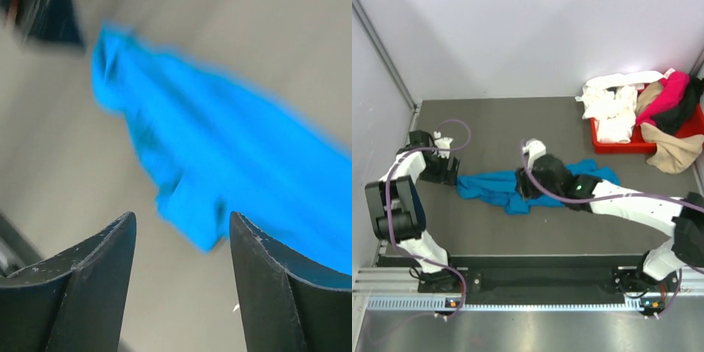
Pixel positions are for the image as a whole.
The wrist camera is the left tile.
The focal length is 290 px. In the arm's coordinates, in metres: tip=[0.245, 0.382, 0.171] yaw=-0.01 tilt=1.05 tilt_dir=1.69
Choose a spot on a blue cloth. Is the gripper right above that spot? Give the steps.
Blue cloth: pixel (248, 169)
Where the gripper would land: (218, 221)
Offset right in the image ≈ 0.032 m
Offset up in the image ≈ 0.055 m
Image right, in the arm's axes = (cos(yaw), sin(yaw)) = (cos(-0.01), sin(-0.01)) = (1.000, -0.010)
Image up, in the arm's axes = (-sin(yaw), cos(yaw)) = (0.010, 1.000)
Move = offset right × image right + offset up × image up = 0.032 × (1.000, -0.010) + 0.055 × (0.010, 1.000) = (0.033, 0.055) m
Target = tip + move = (0.245, 0.382) + (0.033, 0.055) = (0.278, 0.437) m
Distance to move = √(0.033² + 0.055²) = 0.064 m
Lined up (within 0.02 m)? 0.064 ≥ 0.02, so no
